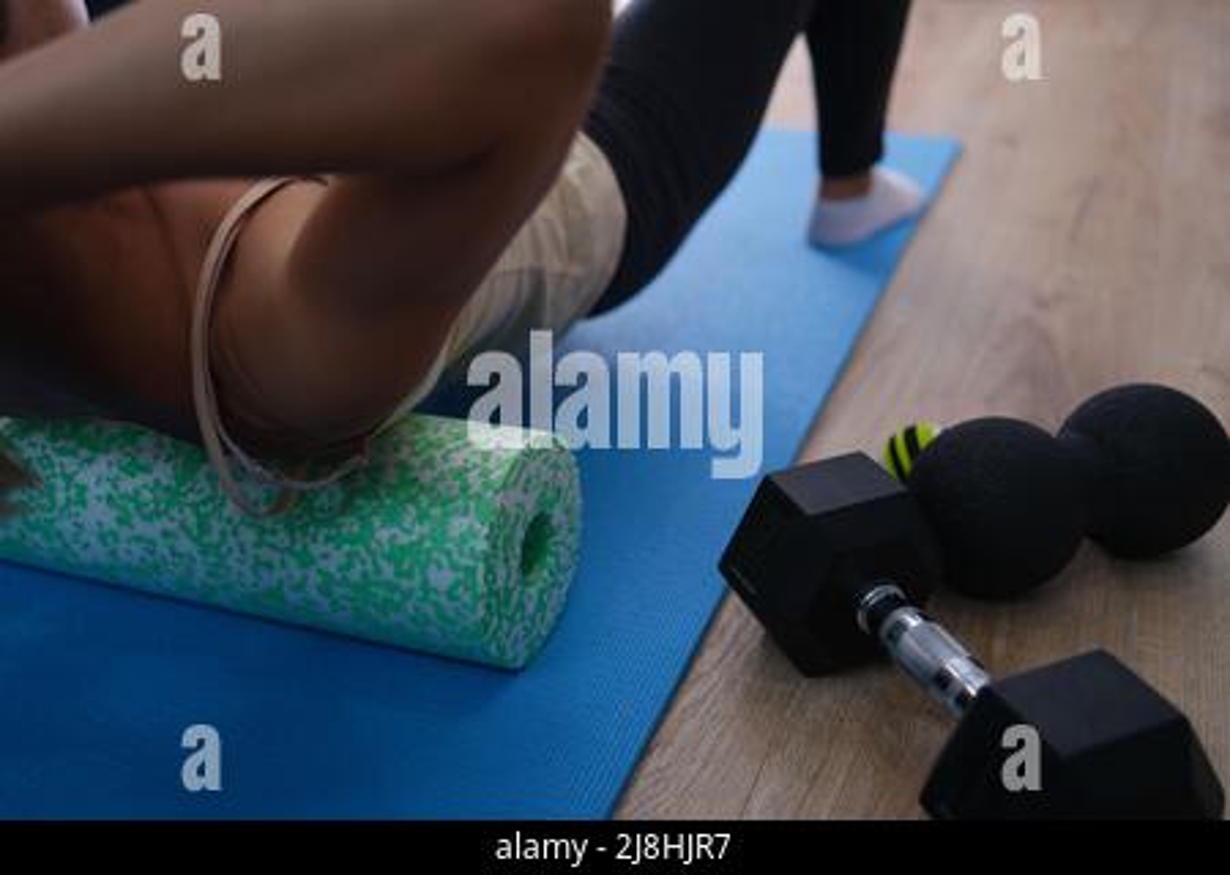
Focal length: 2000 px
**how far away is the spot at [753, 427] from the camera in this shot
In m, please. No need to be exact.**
roughly 1.78 meters

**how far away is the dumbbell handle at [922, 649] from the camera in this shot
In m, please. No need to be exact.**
roughly 1.39 meters

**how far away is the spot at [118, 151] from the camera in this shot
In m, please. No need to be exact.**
roughly 1.18 meters

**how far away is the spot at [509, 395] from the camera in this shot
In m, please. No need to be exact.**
roughly 1.77 meters

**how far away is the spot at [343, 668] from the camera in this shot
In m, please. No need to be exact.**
roughly 1.52 meters

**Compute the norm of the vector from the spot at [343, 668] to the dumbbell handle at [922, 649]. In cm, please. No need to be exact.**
roughly 44 centimeters

